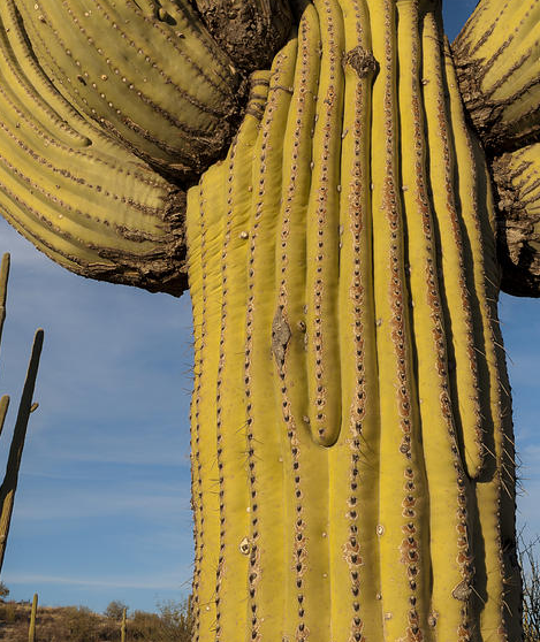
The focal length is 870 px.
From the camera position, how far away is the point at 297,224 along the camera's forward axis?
2818 mm

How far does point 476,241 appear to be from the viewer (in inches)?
114

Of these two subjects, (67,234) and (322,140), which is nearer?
(322,140)

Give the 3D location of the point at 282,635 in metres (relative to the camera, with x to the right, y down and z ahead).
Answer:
(0.04, 0.83, 2.39)

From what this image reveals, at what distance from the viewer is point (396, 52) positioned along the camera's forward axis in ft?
10.4

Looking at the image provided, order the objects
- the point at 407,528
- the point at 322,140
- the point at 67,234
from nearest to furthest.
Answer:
1. the point at 407,528
2. the point at 322,140
3. the point at 67,234

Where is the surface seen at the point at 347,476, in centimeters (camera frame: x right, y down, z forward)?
(22, 43, 244)

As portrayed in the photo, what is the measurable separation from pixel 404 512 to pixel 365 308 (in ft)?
2.00

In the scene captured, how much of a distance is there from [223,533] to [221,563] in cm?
8

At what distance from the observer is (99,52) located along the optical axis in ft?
10.0

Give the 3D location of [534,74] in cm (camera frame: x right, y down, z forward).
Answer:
(103, -95, 324)

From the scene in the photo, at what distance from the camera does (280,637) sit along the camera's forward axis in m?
2.40

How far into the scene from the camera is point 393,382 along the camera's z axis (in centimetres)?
252

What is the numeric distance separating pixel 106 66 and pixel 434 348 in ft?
5.13

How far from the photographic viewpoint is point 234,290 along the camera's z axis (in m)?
2.91

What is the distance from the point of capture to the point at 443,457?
95.9 inches

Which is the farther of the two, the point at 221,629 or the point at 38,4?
the point at 38,4

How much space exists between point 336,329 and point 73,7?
1.52 m

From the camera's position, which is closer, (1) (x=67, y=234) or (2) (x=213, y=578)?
(2) (x=213, y=578)

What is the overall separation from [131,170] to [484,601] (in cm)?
211

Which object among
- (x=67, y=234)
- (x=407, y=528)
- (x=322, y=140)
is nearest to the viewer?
(x=407, y=528)

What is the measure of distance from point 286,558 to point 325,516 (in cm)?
16

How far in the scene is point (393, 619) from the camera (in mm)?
2290
